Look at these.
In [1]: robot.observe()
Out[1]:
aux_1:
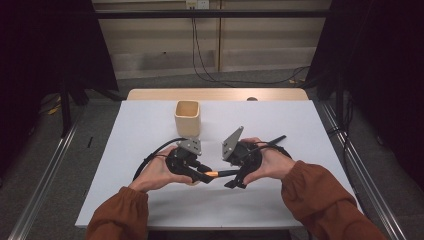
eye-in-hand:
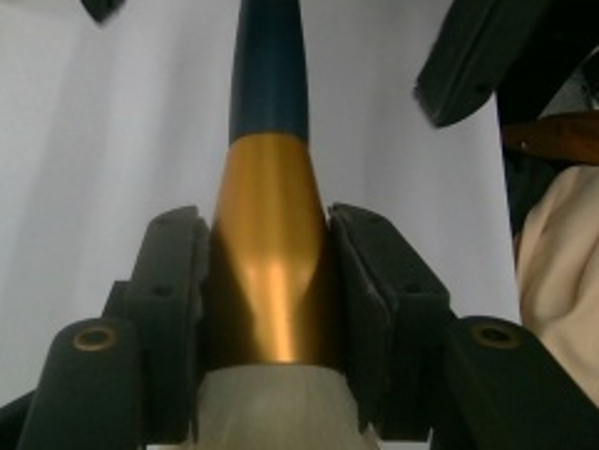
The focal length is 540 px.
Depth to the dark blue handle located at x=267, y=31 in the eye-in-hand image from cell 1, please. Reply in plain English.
The distance from the camera to the dark blue handle located at x=267, y=31 in the eye-in-hand image from cell 1 comes out to 10.0cm.

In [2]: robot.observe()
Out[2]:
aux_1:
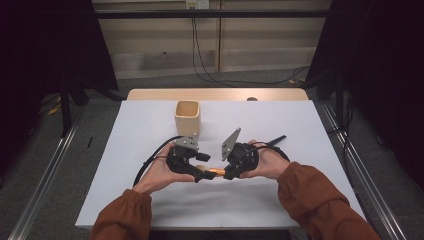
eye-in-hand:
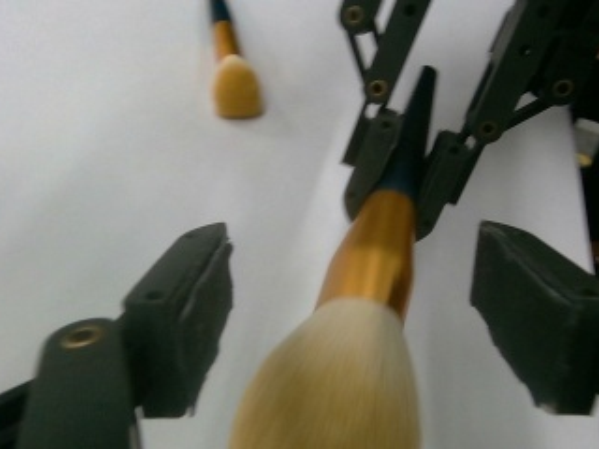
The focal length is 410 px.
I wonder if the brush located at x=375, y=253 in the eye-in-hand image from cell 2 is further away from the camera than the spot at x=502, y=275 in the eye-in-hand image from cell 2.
Yes

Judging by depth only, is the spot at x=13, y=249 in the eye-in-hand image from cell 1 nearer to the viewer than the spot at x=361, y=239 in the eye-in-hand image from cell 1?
No

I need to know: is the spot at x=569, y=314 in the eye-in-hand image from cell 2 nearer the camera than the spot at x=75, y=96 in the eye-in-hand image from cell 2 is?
Yes

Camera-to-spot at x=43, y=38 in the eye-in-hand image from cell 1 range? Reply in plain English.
The spot at x=43, y=38 in the eye-in-hand image from cell 1 is at a depth of 19.9cm.

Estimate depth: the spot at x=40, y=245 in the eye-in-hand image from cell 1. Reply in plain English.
The spot at x=40, y=245 in the eye-in-hand image from cell 1 lies at roughly 16.4cm from the camera.

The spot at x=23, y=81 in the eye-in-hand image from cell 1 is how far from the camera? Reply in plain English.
The range from the camera to the spot at x=23, y=81 in the eye-in-hand image from cell 1 is 18.8cm.

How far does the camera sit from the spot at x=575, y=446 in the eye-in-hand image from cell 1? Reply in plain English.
The estimated depth of the spot at x=575, y=446 in the eye-in-hand image from cell 1 from the camera is 5.5cm.

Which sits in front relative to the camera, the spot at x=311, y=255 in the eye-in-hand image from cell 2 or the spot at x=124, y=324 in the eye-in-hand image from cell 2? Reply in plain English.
The spot at x=311, y=255 in the eye-in-hand image from cell 2 and the spot at x=124, y=324 in the eye-in-hand image from cell 2 differ in depth, and the closer of them is the spot at x=124, y=324 in the eye-in-hand image from cell 2.

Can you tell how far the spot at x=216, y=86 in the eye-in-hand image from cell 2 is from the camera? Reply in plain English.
From where the picture was taken, the spot at x=216, y=86 in the eye-in-hand image from cell 2 is about 23.3cm away.

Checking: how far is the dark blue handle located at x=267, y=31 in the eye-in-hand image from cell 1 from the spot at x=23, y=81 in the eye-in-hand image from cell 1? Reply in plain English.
The spot at x=23, y=81 in the eye-in-hand image from cell 1 lies at a distance from the dark blue handle located at x=267, y=31 in the eye-in-hand image from cell 1 of about 13.2cm.

